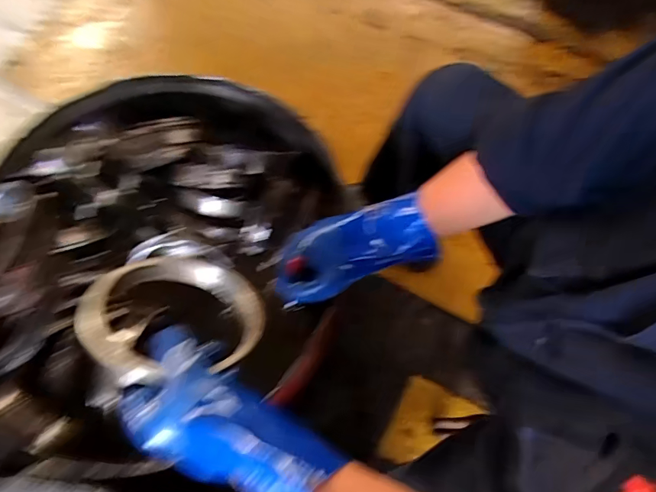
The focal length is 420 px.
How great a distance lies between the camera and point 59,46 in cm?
126.5

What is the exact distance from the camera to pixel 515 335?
0.376m

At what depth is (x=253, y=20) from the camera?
126.2cm

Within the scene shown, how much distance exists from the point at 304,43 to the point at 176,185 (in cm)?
81.0

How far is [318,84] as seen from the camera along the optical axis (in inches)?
48.42

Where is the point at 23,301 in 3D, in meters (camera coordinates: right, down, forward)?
(-0.404, 0.073, 0.550)

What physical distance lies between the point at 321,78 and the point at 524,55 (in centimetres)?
61.9

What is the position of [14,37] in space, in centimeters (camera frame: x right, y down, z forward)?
(-92.8, -61.4, 122.6)

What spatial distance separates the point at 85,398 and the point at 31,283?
0.167 metres

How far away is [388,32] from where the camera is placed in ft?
4.490

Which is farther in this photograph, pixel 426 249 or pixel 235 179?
pixel 235 179

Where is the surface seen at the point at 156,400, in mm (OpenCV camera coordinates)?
(-155, 140, 380)

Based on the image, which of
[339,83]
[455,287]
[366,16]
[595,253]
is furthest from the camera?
[366,16]

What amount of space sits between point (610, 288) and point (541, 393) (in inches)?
4.10

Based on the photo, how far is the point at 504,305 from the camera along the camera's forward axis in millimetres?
409

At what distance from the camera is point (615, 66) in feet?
1.027

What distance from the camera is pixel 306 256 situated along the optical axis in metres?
0.522

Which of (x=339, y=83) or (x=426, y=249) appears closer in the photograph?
(x=426, y=249)

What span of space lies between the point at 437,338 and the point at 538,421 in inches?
24.46

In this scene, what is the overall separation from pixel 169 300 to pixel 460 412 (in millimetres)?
617

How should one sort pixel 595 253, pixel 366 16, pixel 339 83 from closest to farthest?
pixel 595 253 < pixel 339 83 < pixel 366 16

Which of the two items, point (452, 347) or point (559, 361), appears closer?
point (559, 361)

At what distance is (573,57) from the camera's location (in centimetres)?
125.5
